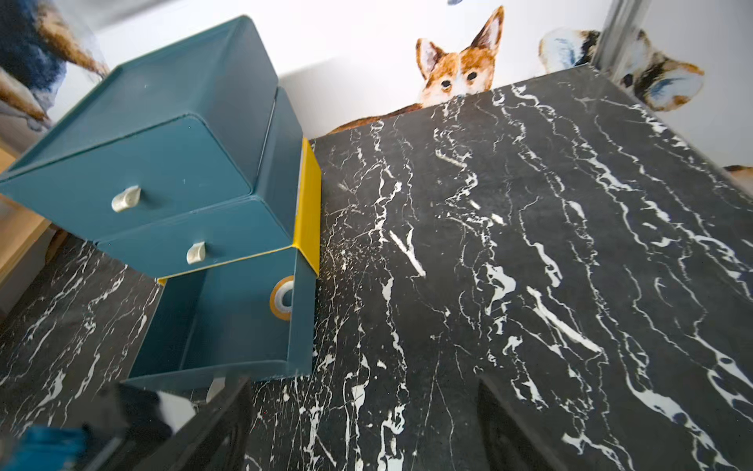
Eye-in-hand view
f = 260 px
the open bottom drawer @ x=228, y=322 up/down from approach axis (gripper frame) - down 0.160 meters
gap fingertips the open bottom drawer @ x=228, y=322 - 0.317 meters
